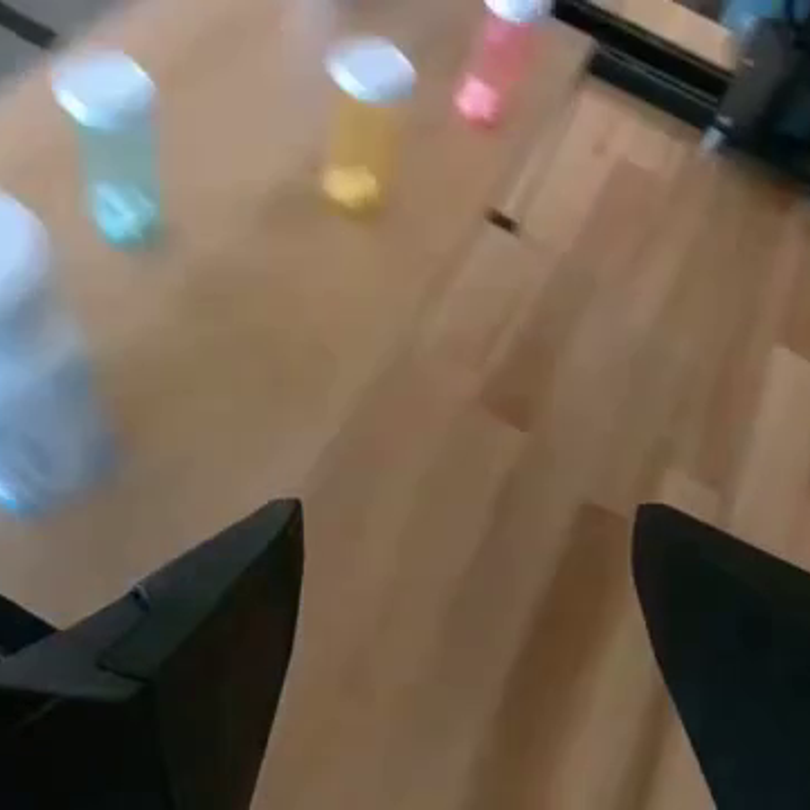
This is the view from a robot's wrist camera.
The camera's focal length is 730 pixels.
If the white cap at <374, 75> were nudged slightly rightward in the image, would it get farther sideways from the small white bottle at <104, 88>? yes
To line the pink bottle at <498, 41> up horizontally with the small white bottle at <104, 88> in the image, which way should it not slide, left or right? right
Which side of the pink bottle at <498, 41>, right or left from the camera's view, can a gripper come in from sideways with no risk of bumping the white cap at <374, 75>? right
